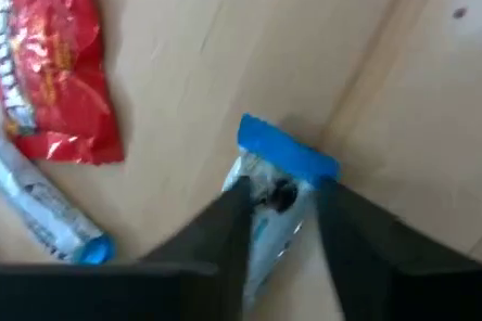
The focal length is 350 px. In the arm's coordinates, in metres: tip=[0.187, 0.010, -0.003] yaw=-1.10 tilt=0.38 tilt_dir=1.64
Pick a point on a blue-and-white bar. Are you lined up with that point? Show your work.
Blue-and-white bar: at (276, 201)
Spot straight below the gripper: (285, 190)
Error right in the image ≈ -0.003 m
Error up in the image ≈ -0.004 m
Image right, in the arm's axes = (cos(yaw), sin(yaw)) = (cos(-1.10), sin(-1.10)) = (0.454, -0.891)
Image up, in the arm's axes = (-sin(yaw), cos(yaw)) = (0.891, 0.454)
Move = error right × image right + error up × image up = -0.003 × (0.454, -0.891) + (-0.004) × (0.891, 0.454) = (-0.005, 0.001) m
Goal = tip + move = (0.187, 0.010) + (-0.005, 0.001) = (0.182, 0.011) m
Distance to move = √((-0.005)² + 0.001²) = 0.005 m
Lined up (within 0.02 m)? 0.005 < 0.02, so yes
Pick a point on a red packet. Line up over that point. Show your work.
Red packet: at (45, 60)
Spot straight below the gripper: (285, 190)
Error right in the image ≈ -0.095 m
Error up in the image ≈ 0.040 m
Image right, in the arm's axes = (cos(yaw), sin(yaw)) = (cos(-1.10), sin(-1.10)) = (0.454, -0.891)
Image up, in the arm's axes = (-sin(yaw), cos(yaw)) = (0.891, 0.454)
Move = error right × image right + error up × image up = -0.095 × (0.454, -0.891) + 0.040 × (0.891, 0.454) = (-0.007, 0.103) m
Goal = tip + move = (0.187, 0.010) + (-0.007, 0.103) = (0.180, 0.113) m
Distance to move = √((-0.007)² + 0.103²) = 0.103 m
Lined up before moving (within 0.02 m)? 0.103 ≥ 0.02, so no
